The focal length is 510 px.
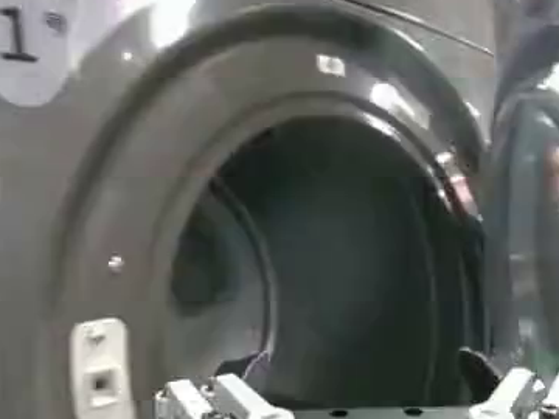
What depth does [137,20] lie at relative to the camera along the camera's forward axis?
0.38 m

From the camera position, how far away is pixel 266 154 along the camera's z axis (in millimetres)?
465

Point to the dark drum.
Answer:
[315, 266]

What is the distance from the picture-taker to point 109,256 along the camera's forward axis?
1.185 feet

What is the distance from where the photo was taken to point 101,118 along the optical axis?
14.20 inches

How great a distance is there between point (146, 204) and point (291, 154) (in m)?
0.15

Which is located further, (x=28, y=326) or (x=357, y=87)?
(x=357, y=87)

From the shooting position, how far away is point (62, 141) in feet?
1.14

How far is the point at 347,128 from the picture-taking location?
514 millimetres

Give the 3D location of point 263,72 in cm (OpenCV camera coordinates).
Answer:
(-1.2, -11.7, 45.3)

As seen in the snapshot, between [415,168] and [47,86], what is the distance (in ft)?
1.21

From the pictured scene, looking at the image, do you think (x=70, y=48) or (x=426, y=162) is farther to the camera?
(x=426, y=162)

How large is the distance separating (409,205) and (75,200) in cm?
34.9

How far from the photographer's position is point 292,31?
469 millimetres

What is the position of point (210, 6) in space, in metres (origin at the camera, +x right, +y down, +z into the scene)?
(-0.051, -0.154, 0.413)

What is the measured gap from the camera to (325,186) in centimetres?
50.5

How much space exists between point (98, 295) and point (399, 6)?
1.405 feet
